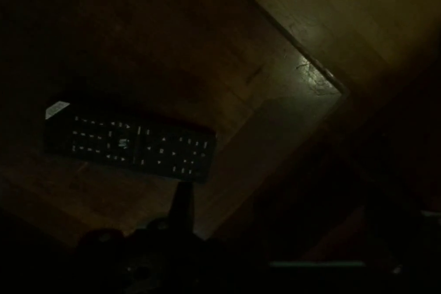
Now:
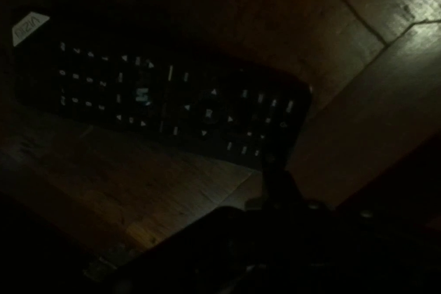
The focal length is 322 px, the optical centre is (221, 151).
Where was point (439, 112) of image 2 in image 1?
[286, 143]
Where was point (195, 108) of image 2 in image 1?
[153, 148]
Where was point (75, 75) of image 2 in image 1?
[82, 134]
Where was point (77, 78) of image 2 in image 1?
[84, 135]
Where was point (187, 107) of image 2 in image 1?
[149, 148]
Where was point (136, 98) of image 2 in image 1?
[119, 145]
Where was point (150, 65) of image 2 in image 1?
[127, 126]
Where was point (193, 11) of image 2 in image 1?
[149, 95]
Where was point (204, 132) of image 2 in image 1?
[159, 162]
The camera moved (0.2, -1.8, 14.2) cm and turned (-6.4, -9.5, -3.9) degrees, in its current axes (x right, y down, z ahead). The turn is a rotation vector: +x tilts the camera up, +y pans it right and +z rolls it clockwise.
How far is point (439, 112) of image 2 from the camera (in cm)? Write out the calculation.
Same point in image 1: (286, 143)
Lens distortion: small
With the camera's turn undone = (286, 143) rotated by (6.4, 9.5, 3.9) degrees = (347, 112)
Disparity in x = 347 − 439 = -92 px
Pixels from centre = 347 − 221 = 126 px
Depth = (focal length × move right − pixels from centre × move ahead) / disparity = (322 × 0.2 − 126 × 14.2) / (-92) = (64.4 − 1789.2) / (-92) = -1724.8 / (-92) = 18.7 cm
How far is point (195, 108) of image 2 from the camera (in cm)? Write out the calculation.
Same point in image 1: (153, 148)
Lens distortion: small
With the camera's turn undone = (153, 148) rotated by (6.4, 9.5, 3.9) degrees = (209, 109)
Disparity in x = 209 − 195 = 14 px
Pixels from centre = 209 − 221 = -12 px
Depth = (focal length × move right − pixels from centre × move ahead) / disparity = (322 × 0.2 − (-12) × 14.2) / 14 = (64.4 − (-170.4)) / 14 = 234.8 / 14 = 16.8 cm
